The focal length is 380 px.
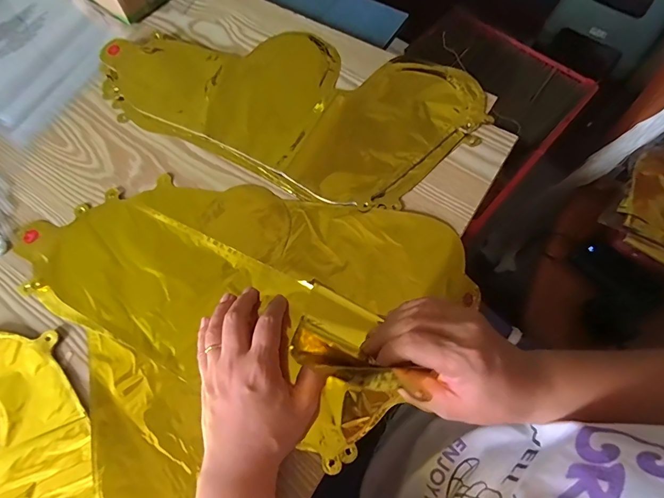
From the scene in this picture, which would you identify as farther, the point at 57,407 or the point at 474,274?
the point at 474,274

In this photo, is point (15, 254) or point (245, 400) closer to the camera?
point (245, 400)

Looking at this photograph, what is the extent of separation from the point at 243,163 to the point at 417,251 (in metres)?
0.215

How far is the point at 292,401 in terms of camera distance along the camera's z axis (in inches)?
11.50

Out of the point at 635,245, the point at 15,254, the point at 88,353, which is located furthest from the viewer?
the point at 635,245

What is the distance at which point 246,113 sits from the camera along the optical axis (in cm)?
44.4

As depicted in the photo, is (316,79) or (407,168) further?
(316,79)

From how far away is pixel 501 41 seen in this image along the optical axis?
2.700 ft

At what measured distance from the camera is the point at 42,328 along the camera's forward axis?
1.175 ft

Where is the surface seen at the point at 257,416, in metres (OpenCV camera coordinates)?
(-0.055, 0.123, 0.276)

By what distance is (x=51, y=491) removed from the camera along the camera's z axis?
0.987 ft

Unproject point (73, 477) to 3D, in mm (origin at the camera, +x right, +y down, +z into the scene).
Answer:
(-209, 184, 303)

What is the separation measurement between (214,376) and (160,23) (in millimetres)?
488

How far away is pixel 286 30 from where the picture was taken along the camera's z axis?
1.649 ft

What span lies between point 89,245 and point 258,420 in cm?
26.1

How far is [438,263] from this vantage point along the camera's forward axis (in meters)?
0.367

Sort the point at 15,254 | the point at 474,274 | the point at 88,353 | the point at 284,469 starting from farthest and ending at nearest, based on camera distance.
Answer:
the point at 474,274, the point at 15,254, the point at 88,353, the point at 284,469

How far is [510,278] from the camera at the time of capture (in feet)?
3.793

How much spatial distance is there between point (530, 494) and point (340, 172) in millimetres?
313

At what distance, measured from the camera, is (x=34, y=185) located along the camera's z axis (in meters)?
0.423

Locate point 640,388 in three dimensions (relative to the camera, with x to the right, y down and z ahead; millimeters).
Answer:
(216, 97, 263)

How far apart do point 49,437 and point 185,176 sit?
0.271 meters

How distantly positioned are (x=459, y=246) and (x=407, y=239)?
2.06 inches
